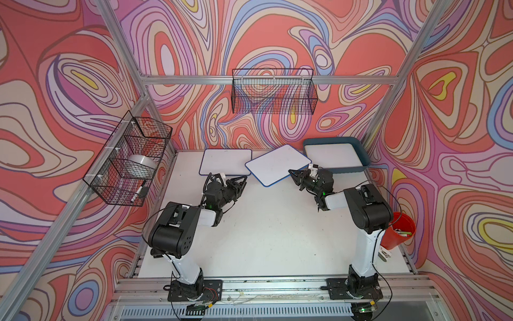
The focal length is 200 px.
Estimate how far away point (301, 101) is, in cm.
103.2
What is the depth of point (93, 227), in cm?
66.8
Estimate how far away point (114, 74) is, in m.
0.764
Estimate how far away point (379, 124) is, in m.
1.086
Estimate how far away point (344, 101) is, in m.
1.031
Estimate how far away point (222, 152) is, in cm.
122.5
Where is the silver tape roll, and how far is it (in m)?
(143, 166), 0.708 m
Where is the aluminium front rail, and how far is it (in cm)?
(128, 292), 75.9 cm
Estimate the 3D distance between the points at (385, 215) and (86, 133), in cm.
95.9
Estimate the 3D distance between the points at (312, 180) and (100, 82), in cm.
90.2
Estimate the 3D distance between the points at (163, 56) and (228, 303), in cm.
103.6
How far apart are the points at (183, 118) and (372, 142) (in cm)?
109.5
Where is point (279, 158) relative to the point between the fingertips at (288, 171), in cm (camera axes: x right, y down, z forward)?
-3.3, -6.9, 9.5
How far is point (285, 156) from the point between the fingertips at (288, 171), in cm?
12.8
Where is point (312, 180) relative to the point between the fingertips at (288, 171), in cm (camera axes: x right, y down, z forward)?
9.8, 4.1, -8.6
